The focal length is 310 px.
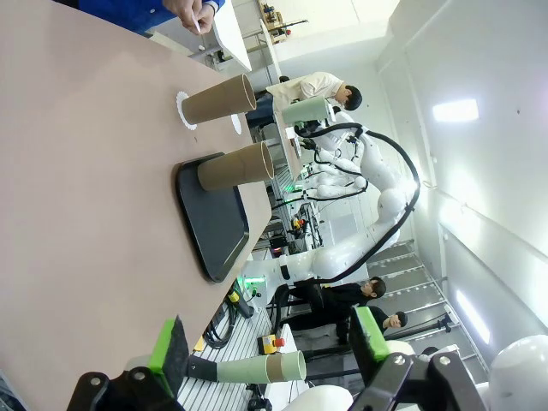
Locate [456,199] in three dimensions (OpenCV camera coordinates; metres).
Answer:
(2.372, -0.123, 3.513)

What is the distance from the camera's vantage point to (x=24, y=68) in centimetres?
24.9

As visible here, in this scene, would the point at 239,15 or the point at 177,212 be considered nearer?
the point at 177,212

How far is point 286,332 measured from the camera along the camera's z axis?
4.586 feet

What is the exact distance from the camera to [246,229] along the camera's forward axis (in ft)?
2.963

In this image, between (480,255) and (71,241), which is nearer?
(71,241)

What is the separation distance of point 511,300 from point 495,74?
87.86 inches

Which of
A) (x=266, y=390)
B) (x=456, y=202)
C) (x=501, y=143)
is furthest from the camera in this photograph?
(x=456, y=202)

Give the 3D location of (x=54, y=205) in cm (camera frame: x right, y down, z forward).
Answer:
(-24.3, -0.3, 28.7)

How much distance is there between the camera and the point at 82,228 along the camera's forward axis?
326mm

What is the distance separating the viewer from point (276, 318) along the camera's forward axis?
1443 millimetres

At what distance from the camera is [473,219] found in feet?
10.254

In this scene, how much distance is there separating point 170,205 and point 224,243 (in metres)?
0.225

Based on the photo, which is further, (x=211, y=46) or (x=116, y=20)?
(x=211, y=46)

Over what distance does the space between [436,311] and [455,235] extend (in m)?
1.164

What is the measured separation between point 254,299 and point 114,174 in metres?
0.892

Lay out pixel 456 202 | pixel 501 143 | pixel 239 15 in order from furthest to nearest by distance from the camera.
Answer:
pixel 239 15
pixel 456 202
pixel 501 143

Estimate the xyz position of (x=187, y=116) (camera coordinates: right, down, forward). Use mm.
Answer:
(-192, -208, 667)

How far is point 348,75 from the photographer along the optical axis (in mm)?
5291

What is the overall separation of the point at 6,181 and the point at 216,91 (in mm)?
494

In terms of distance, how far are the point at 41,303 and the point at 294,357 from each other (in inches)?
27.00

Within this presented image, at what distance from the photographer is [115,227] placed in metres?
0.385

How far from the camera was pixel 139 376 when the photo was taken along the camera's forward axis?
0.094m
